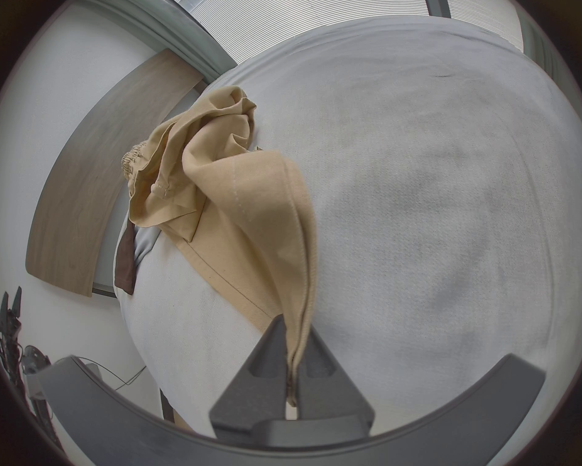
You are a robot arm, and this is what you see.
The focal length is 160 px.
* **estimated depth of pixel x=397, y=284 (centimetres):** 7.3
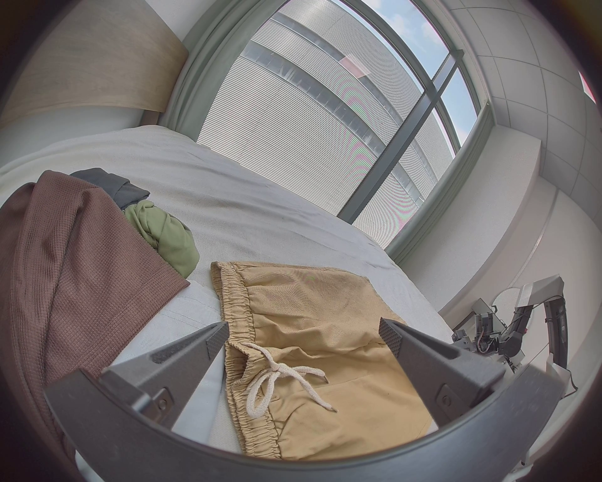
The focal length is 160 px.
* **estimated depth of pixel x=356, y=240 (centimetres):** 101.7
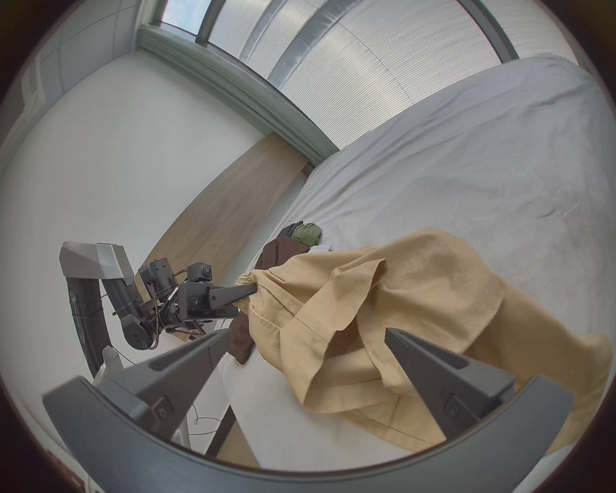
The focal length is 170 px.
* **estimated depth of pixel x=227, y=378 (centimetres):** 38.3
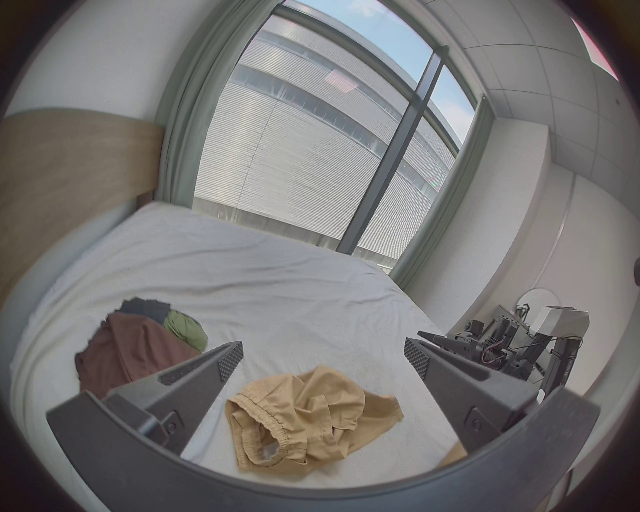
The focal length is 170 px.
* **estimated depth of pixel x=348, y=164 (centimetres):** 132.2
